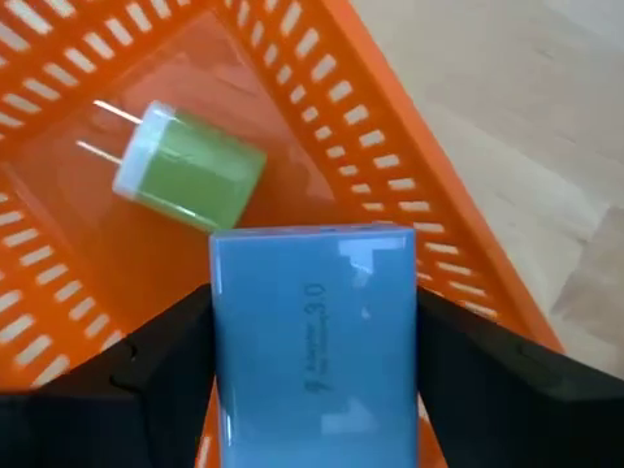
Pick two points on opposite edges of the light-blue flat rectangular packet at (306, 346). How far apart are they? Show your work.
True size ~ 4.3 cm
Endpoints: (217, 347), (415, 346)
Size in pixels = sqrt((415 - 217)**2 + (347 - 346)**2) = 198 px
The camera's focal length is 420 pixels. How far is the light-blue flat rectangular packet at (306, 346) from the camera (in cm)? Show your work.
Distance = focal length * true size / size in pixels = 420 * 4.3 / 198 = 9.1 cm
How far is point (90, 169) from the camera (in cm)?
13.9
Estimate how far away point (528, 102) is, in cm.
15.1
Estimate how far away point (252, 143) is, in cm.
14.3
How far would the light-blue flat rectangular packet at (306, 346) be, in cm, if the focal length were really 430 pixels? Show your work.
Distance = focal length * true size / size in pixels = 430 * 4.3 / 198 = 9.3 cm
